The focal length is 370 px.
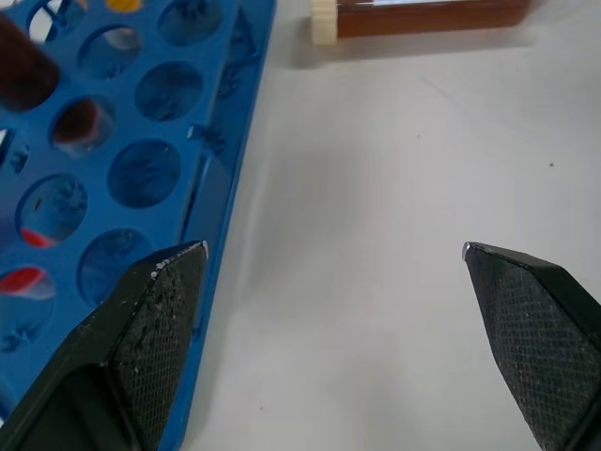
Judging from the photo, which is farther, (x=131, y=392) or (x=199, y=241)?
(x=199, y=241)

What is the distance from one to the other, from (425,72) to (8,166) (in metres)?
0.196

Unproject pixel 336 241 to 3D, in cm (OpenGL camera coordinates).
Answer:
(1.6, -0.7, -16.8)

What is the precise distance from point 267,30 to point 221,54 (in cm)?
7.1

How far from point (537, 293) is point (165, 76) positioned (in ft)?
0.503

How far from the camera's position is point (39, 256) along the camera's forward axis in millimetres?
129

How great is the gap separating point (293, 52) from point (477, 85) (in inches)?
3.89

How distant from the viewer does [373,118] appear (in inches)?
7.32

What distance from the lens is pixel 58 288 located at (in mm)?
125

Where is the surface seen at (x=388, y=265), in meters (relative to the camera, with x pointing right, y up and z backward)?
(0.038, -0.017, -0.161)

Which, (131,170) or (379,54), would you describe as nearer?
(131,170)

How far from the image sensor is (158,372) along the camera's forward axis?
0.069 m

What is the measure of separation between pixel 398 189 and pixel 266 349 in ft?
0.305

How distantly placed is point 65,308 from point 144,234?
3.5 centimetres

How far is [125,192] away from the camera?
143 mm

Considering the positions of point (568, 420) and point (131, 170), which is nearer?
point (568, 420)

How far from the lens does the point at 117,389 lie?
57 mm

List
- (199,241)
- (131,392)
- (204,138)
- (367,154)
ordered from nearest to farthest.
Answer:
(131,392)
(199,241)
(204,138)
(367,154)

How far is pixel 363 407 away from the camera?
14.4 cm

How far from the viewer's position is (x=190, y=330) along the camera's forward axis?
8.6 cm

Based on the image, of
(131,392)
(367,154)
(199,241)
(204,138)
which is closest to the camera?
(131,392)

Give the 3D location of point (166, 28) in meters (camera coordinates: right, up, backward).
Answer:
(-0.060, 0.089, -0.165)

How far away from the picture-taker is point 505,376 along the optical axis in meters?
0.083
